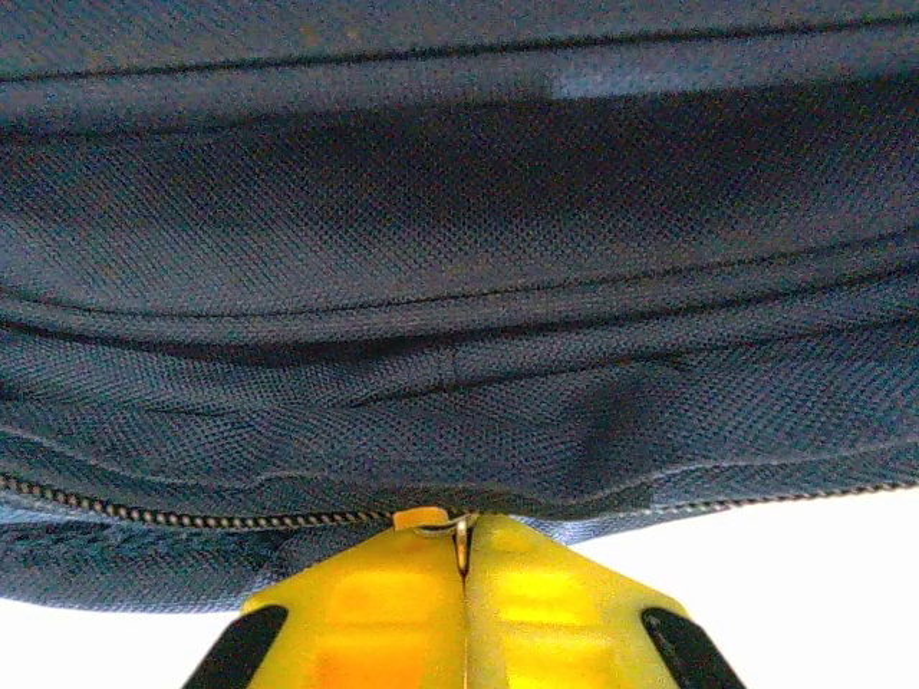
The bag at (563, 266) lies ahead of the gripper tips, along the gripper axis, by 0.016 metres.
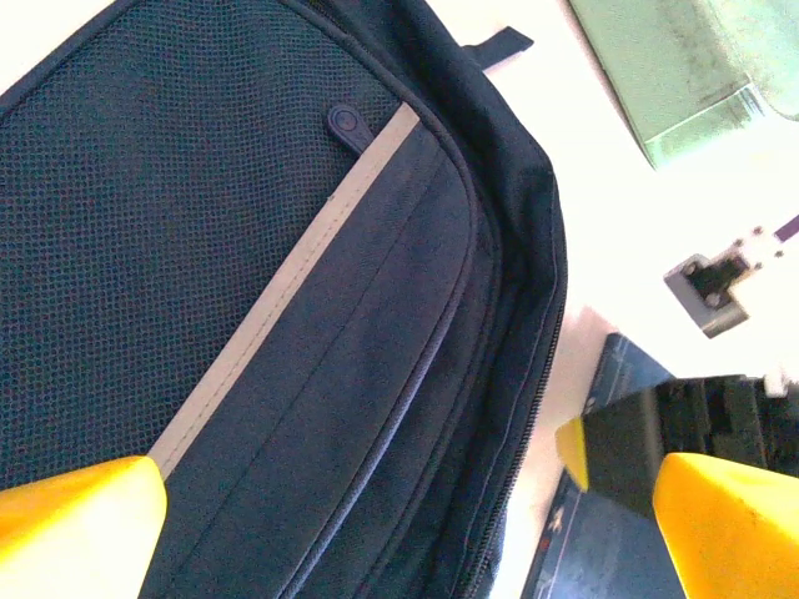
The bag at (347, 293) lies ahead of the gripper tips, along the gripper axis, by 0.096 metres.
